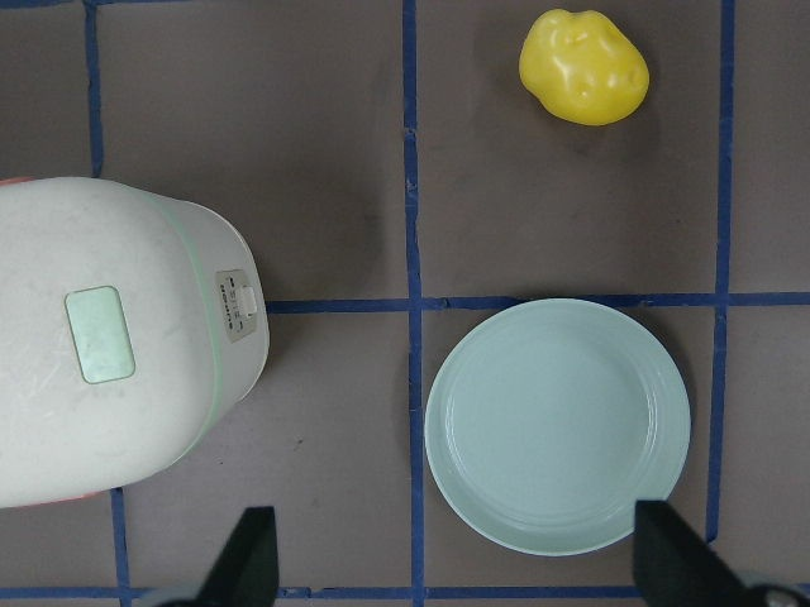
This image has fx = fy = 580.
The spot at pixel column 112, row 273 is eighteen centimetres above the table.
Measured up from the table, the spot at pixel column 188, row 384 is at seventeen centimetres.
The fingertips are thirty-one centimetres off the table.
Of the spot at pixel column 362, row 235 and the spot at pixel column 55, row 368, the spot at pixel column 55, row 368 is higher.
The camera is forty-six centimetres above the table.
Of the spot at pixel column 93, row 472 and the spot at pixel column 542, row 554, the spot at pixel column 93, row 472 is higher.
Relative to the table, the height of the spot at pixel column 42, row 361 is nineteen centimetres.
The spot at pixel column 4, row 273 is nineteen centimetres above the table.
